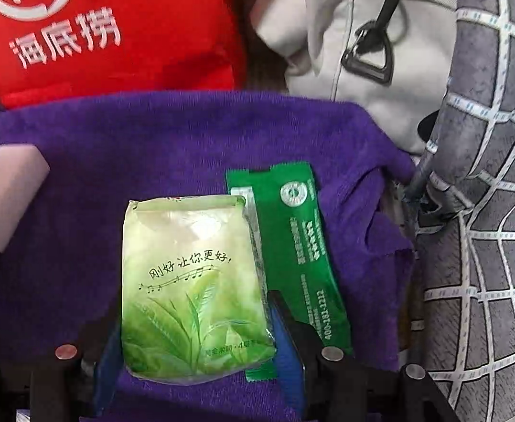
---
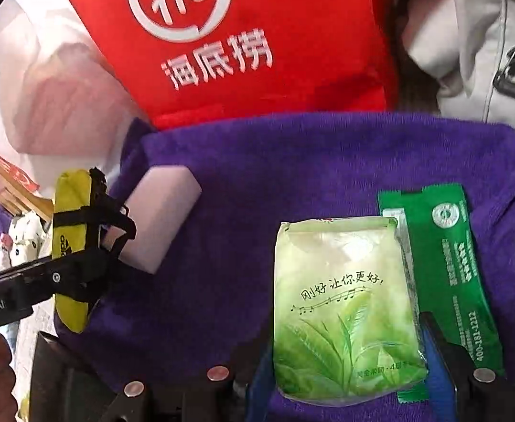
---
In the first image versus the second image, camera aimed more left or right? right
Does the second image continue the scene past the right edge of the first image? no
